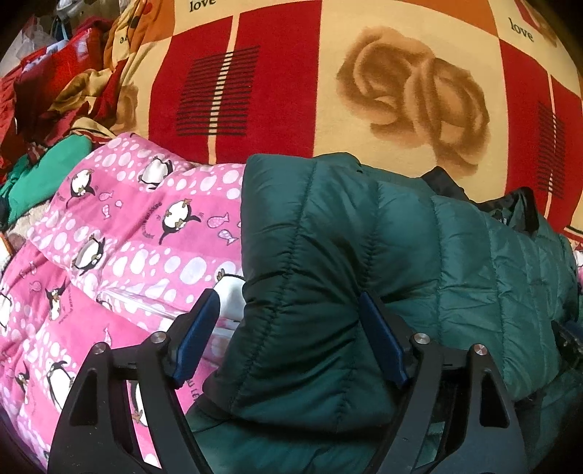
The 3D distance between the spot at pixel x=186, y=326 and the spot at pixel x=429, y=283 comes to 4.7 in.
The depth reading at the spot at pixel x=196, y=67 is 9.8 in.
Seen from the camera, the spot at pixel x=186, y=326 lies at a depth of 3.2 in.
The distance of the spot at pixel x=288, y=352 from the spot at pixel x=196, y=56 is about 15.6 in.
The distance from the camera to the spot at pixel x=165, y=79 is 10.2 in.
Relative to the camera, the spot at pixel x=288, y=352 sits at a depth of 3.4 in.
